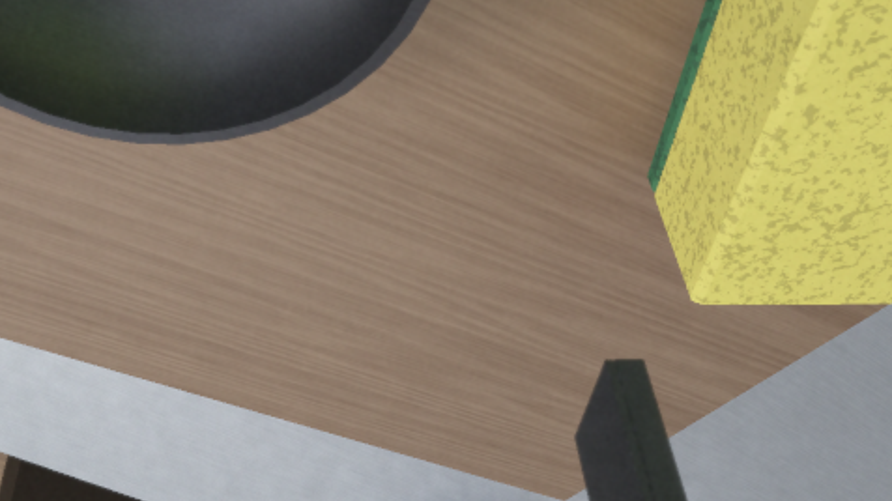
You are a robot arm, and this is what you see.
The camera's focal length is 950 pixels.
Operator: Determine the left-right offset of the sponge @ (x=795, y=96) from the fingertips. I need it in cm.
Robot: 10.1 centimeters to the right, approximately.
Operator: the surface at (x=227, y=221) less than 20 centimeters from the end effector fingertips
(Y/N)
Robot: Y.
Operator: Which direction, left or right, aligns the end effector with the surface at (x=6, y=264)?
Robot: Left for the surface at (x=6, y=264).
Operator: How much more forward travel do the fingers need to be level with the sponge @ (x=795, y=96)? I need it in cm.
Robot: Still 7.3 centimeters.
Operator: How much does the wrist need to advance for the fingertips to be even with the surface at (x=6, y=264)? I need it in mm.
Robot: The surface at (x=6, y=264) is 117 millimeters ahead.
